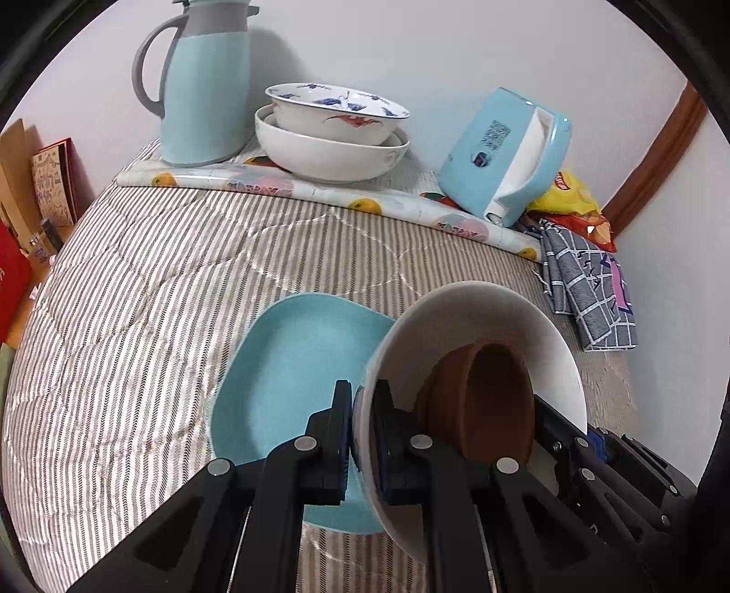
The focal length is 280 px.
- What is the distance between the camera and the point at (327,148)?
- 9 in
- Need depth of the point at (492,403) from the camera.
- 5 in
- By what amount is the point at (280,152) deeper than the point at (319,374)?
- 2 in
